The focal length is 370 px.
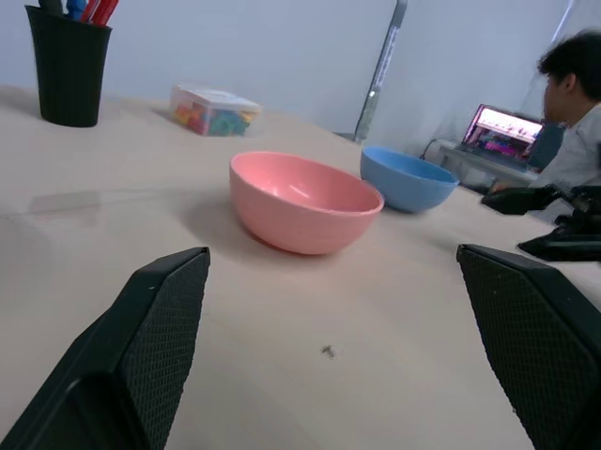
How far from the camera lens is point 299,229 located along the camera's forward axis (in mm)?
268

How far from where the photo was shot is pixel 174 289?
0.249 feet

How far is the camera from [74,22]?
39.6cm

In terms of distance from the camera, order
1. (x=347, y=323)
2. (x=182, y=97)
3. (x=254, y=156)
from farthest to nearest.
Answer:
(x=182, y=97)
(x=254, y=156)
(x=347, y=323)

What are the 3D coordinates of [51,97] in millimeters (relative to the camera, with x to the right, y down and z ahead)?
(-300, -156, 438)

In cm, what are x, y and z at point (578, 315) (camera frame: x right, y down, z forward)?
(4.7, 1.5, 6.2)

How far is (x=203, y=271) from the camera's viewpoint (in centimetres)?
9.9

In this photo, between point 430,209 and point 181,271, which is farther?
point 430,209

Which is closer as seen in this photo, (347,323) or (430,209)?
(347,323)

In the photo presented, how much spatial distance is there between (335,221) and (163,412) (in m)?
0.206

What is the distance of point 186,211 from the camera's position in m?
0.329

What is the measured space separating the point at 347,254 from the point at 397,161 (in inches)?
10.70

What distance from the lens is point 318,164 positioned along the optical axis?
37.0 cm

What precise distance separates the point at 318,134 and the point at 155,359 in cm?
77.9

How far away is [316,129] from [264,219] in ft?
2.022

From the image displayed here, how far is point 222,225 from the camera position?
321mm

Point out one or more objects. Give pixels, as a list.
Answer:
- person [573,121]

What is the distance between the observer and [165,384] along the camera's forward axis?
7.0cm
